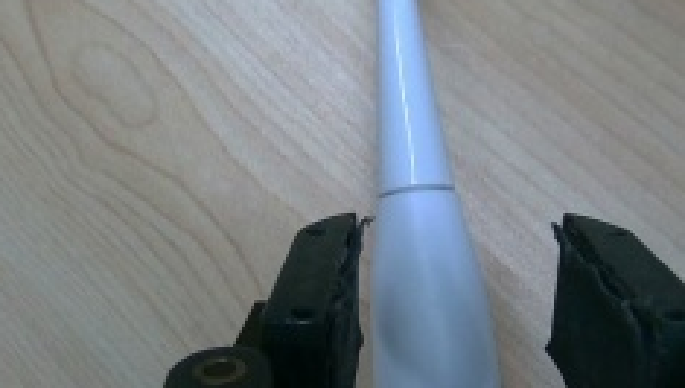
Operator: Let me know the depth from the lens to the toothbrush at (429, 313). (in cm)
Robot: 9.8 centimeters
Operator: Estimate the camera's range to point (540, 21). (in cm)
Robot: 14.6 centimeters
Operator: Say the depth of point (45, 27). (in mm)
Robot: 157 millimeters
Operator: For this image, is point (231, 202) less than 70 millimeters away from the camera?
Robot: No
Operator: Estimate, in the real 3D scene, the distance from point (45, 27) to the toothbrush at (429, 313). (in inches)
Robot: 4.6 inches
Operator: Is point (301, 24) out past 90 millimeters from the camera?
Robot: Yes
